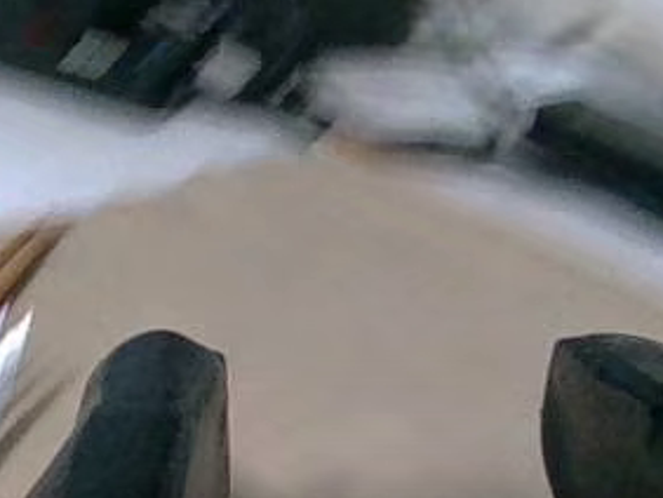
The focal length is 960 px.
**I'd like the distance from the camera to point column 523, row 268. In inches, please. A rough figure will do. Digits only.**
14

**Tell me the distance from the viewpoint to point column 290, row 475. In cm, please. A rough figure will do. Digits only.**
23

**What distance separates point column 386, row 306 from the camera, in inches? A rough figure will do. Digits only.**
13

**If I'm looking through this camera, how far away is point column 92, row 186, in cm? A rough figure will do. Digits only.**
36

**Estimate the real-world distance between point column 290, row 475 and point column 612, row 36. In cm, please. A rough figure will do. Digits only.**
37

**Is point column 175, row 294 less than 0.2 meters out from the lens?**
no

